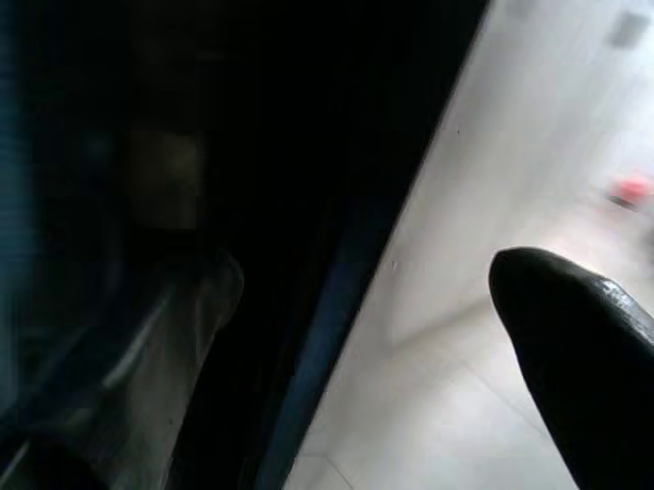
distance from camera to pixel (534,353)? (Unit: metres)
0.08 metres
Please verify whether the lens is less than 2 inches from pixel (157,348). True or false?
false
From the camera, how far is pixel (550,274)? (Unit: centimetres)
8 centimetres
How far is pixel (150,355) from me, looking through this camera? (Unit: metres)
0.06 metres
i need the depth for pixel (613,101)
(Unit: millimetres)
865 millimetres
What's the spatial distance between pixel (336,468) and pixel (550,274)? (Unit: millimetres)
864 millimetres
